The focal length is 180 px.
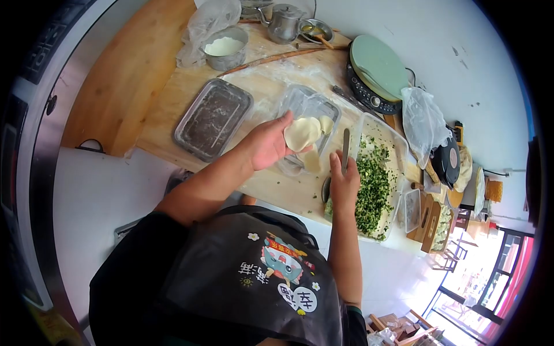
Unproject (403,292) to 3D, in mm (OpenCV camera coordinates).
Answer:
(2060, 1719, 1730)

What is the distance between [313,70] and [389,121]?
365 mm

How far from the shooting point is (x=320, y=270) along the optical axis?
27.4 centimetres

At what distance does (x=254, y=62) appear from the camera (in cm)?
51.1

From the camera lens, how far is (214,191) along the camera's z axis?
315 millimetres

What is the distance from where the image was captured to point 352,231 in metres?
0.327

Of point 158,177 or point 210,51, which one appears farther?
point 158,177

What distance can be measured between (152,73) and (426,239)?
116.0cm

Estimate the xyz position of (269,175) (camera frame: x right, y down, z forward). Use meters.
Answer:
(0.000, -0.019, 0.542)

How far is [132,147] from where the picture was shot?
475 mm

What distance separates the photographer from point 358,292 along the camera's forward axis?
0.287m

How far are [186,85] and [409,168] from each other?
37.33 inches

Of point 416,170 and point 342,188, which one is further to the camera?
point 416,170

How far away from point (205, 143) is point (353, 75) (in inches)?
21.89

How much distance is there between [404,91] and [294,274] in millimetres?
720

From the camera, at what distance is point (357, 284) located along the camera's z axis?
29.3cm

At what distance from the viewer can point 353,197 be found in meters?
0.337

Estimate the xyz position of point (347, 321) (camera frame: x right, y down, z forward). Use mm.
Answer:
(130, 234, 205)

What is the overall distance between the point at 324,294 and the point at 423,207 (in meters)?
0.628

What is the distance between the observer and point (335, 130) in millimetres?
544

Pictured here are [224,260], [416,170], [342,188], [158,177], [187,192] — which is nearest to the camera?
[224,260]

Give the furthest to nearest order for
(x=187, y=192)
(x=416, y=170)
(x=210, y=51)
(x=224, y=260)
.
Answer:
(x=416, y=170)
(x=210, y=51)
(x=187, y=192)
(x=224, y=260)

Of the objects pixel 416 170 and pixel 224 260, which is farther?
pixel 416 170
